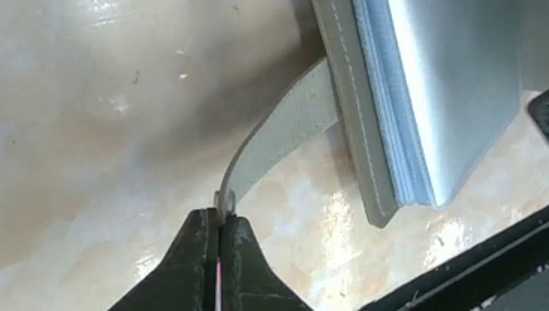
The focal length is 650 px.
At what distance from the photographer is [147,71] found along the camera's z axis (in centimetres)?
15.0

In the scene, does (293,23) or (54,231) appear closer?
(54,231)

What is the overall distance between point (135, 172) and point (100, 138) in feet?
0.04

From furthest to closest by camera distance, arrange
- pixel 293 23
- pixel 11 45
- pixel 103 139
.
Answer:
pixel 293 23
pixel 103 139
pixel 11 45

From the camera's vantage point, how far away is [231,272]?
10.5cm

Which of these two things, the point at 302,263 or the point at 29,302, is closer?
the point at 29,302

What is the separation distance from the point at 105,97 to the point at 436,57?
0.281 feet

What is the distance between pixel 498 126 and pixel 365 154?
0.175ft

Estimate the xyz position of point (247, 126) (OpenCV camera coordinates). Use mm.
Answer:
(-8, -8, 175)

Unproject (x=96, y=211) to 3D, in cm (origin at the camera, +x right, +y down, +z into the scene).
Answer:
(-4.4, 1.4, 15.5)

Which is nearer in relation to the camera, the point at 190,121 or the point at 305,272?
the point at 190,121

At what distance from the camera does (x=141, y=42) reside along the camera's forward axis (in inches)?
5.76

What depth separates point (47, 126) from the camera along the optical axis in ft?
0.46

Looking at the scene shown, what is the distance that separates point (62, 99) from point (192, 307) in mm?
70

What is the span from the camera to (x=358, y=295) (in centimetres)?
23.3

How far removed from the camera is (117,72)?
0.14 m

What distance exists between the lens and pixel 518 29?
0.674 ft

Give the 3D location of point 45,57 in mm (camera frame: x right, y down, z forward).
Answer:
(-49, -21, 134)

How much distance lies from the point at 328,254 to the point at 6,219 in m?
0.11

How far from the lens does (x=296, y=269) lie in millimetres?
209

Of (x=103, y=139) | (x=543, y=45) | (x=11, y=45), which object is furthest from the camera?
(x=543, y=45)

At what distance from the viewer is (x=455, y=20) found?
175 millimetres

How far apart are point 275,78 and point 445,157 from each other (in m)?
0.05
